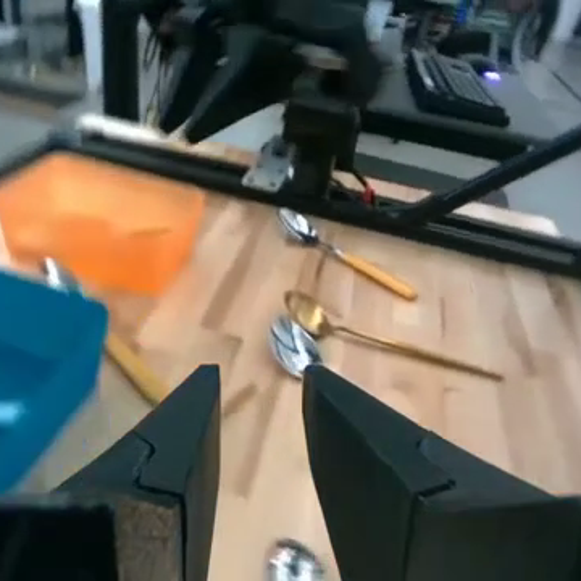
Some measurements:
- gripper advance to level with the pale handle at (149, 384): 26 centimeters
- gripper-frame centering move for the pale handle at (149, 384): left 6 centimeters, down 15 centimeters
